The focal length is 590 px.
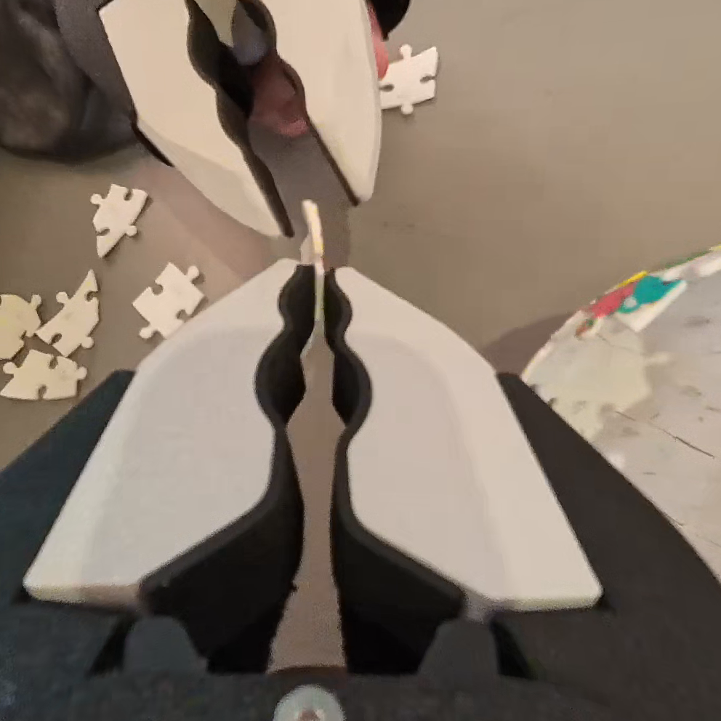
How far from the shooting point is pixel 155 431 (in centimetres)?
8.2

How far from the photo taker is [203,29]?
161mm

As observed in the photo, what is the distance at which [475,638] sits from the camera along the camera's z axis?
2.44 inches

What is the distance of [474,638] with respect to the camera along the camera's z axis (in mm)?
62

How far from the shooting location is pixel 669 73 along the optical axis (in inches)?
9.92

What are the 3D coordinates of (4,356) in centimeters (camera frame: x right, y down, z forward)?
(-17.5, -0.4, 27.1)

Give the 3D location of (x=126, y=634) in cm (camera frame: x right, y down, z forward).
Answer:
(-2.4, 2.7, 6.0)

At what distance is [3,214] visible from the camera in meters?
0.300

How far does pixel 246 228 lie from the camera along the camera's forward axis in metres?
0.269

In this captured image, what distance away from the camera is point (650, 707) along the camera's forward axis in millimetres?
59

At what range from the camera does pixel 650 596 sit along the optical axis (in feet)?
0.224
